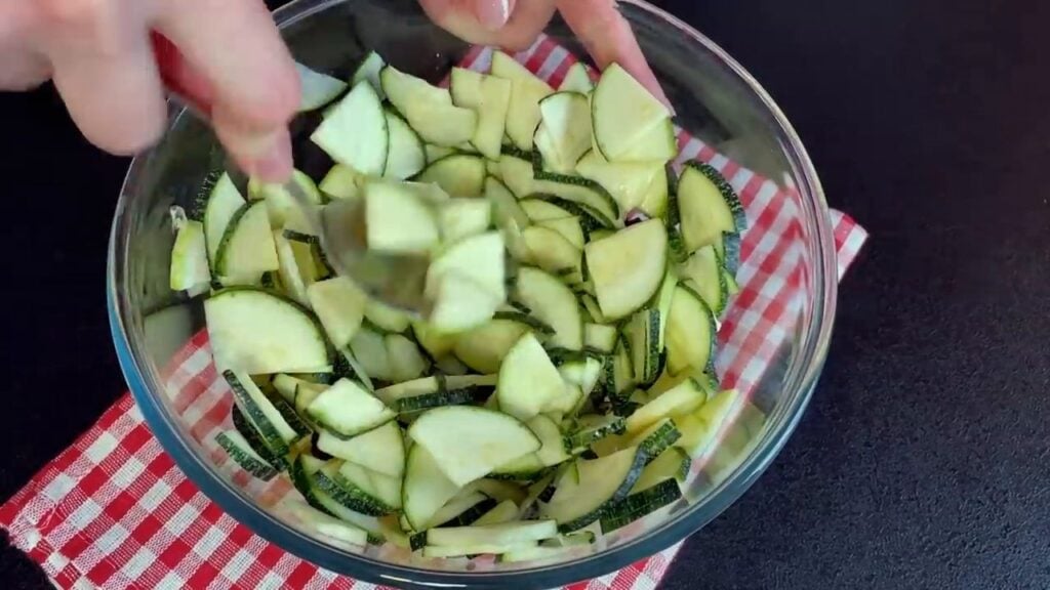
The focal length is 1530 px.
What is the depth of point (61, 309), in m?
0.559
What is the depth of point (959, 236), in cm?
60.1
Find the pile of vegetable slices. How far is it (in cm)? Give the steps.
Location: (508, 326)
Edges: (217, 360), (734, 266)
Size in the image = √((734 − 217)² + (360 − 266)²) = 525 px
Physical size ≈ 17.4 cm
Distance = focal length × physical size / size in the image = 1530 × 17.4 / 525 = 50.7 cm
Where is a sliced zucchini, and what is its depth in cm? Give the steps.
Location: (491, 535)
Edges: (427, 539), (557, 530)
Size in the image = √((557 − 427)² + (539 − 530)²) = 130 px
Physical size ≈ 4.0 cm
Distance = focal length × physical size / size in the image = 1530 × 4.0 / 130 = 47.1 cm
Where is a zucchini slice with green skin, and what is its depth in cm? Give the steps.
Location: (472, 439)
Edges: (408, 434), (539, 446)
Size in the image = √((539 − 408)² + (446 − 434)²) = 132 px
Physical size ≈ 4.1 cm
Distance = focal length × physical size / size in the image = 1530 × 4.1 / 132 = 47.5 cm
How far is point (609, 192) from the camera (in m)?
0.538
